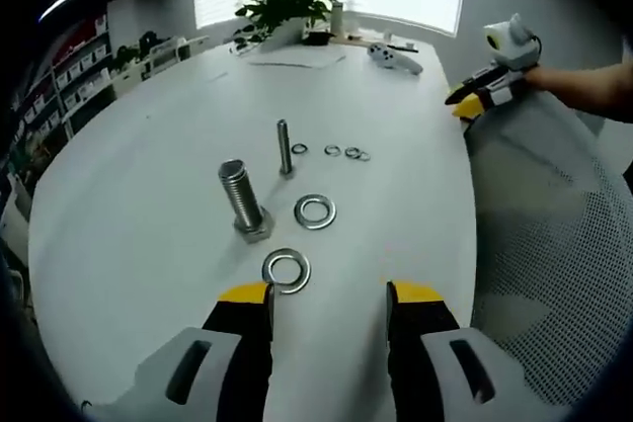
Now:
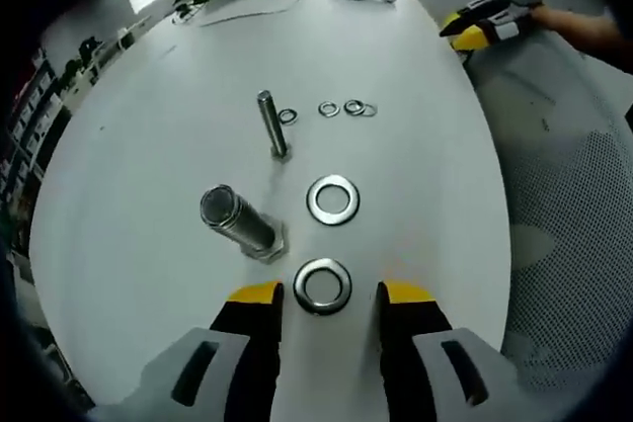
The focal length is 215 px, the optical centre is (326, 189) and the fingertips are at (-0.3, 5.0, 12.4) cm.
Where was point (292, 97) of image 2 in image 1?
[307, 135]
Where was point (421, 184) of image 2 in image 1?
[393, 216]
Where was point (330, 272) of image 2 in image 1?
[296, 261]
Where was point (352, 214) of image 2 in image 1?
[328, 224]
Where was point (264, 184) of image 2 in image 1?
[266, 192]
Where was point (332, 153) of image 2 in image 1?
[326, 181]
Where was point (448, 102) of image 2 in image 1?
[437, 159]
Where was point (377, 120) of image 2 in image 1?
[370, 165]
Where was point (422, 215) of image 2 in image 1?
[388, 238]
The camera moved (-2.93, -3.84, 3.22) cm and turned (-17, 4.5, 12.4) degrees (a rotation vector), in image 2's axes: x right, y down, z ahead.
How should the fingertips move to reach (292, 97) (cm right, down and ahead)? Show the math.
In image 1: (307, 135)
Lens distortion: too large to triangulate
Depth ≈ 18.9 cm
Right of the camera ≈ -3.2 cm
Down from the camera ≈ -8.7 cm
Offset = (right, down, depth) − fingertips = (-3.2, -8.7, 18.9) − (-0.3, 5.0, 12.4) = (-2.9, -13.7, 6.5) cm
Is that point where the fingertips would close? no
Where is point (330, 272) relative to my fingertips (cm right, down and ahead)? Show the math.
In image 1: (296, 261)
Lens distortion: small
Corrected for the turn = (296, 261) rotated by (17, -4.5, -12.4) degrees = (290, 202)
Parallax in y = 202 − 272 = -70 px
Pixels from centre = 202 − 189 = 13 px
Depth = (focal length × move down − pixels from centre × move ahead) ÷ parallax = (215 × (-3.84) − 13 × 3.22) ÷ (-70) = (-825.6 − 41.86) ÷ (-70) = -867.46 ÷ (-70) = 12.4 cm
Right of the camera ≈ 0.3 cm
Down from the camera ≈ 5.0 cm
Offset = (right, down, depth) − fingertips = (0.3, 5.0, 12.4) − (-0.3, 5.0, 12.4) = (0.6, 0.0, 0.0) cm
Is that point where the fingertips would close? yes
